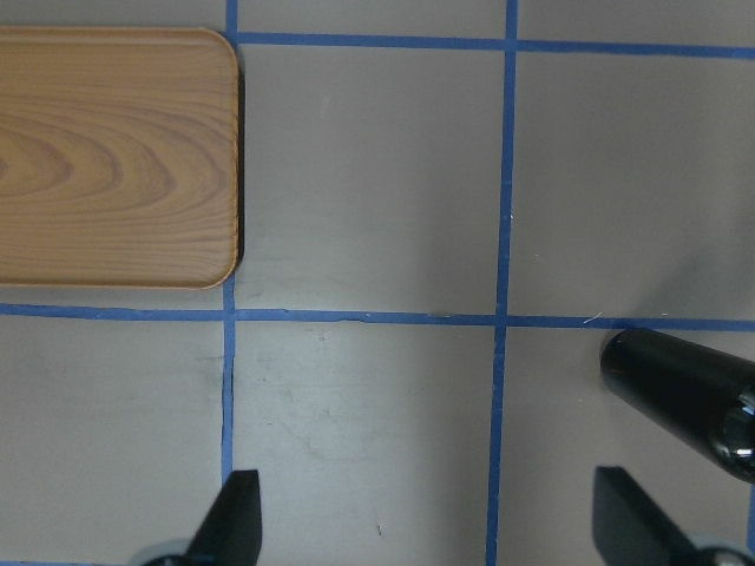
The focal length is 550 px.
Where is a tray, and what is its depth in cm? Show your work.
Position in the image: (105, 152)
Opposite edges: (121, 28), (121, 285)
Size in the image = 285 − 28 = 257 px
Real size ≈ 22.1 cm
Depth = focal length × real size / size in the image = 550 × 22.1 / 257 = 47.3 cm
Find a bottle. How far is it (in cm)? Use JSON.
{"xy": [678, 395], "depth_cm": 36.0}
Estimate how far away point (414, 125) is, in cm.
47.5
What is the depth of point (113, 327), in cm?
48.4
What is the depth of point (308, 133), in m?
0.475
